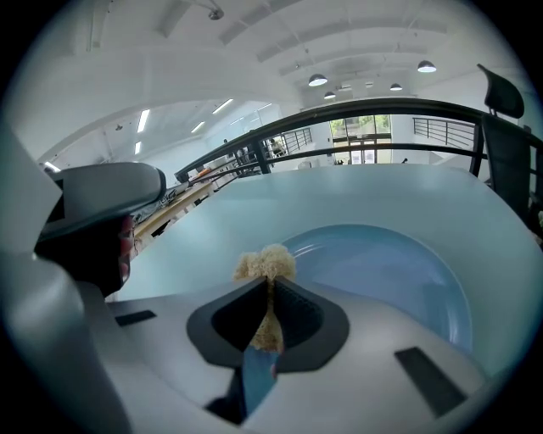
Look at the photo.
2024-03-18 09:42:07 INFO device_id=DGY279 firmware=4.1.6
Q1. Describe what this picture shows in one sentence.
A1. A gripper holds a fluffy beige item near a blue plate on a pale table, with a dark railing and a bright white indoor space behind it.

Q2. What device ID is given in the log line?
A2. The device ID in the log line is DGY279.

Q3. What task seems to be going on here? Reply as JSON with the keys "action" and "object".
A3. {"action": "holding an item with a gripper beside a plate", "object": "fluffy beige item"}

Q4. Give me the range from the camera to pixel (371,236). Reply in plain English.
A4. Around 14.6 cm.

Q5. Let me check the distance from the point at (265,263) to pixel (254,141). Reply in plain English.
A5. It comes to 88.5 cm.

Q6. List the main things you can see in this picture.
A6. gripper, fluffy beige item, blue plate, table, black chair, railing, ceiling lights

